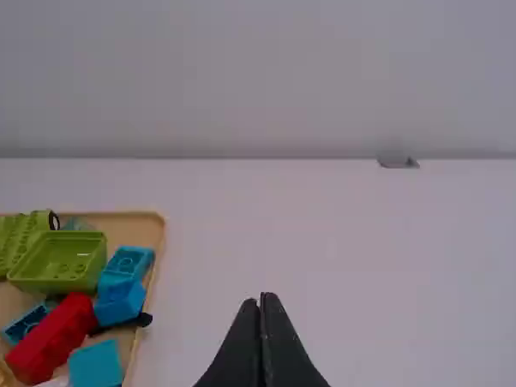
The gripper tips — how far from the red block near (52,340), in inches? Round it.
9 in
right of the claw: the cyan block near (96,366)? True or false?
False
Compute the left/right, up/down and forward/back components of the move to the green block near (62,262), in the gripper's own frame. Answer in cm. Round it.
Left by 19 cm / down by 13 cm / forward by 19 cm
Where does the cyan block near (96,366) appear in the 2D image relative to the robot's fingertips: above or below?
Below
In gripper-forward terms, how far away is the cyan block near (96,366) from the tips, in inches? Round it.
4 in
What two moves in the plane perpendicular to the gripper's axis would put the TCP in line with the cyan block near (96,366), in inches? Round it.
Left by 5 in / down by 6 in
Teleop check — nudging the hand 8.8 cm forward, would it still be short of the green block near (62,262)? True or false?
True
